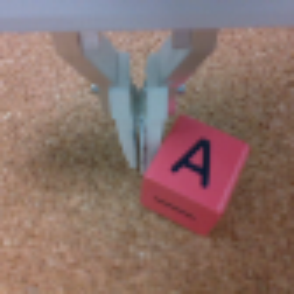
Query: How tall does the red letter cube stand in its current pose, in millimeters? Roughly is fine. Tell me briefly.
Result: Its top is 38 millimetres up.
